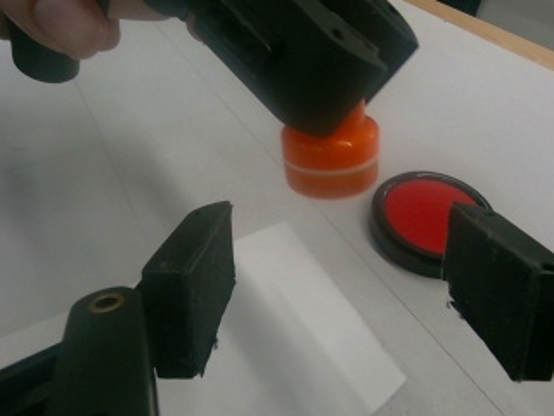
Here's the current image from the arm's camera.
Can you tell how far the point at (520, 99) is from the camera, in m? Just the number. 0.300
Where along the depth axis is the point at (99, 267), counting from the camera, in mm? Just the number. 191
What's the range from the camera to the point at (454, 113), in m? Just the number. 0.285
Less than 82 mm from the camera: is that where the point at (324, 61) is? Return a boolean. true
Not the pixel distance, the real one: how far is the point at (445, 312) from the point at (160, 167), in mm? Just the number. 184
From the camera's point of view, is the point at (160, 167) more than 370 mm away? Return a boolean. false
